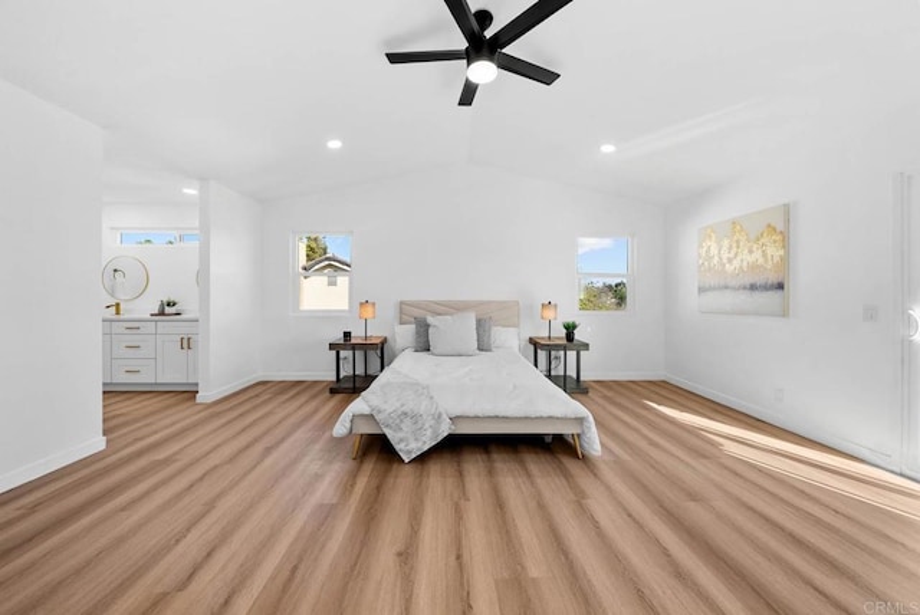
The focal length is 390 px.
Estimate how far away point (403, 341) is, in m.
4.957
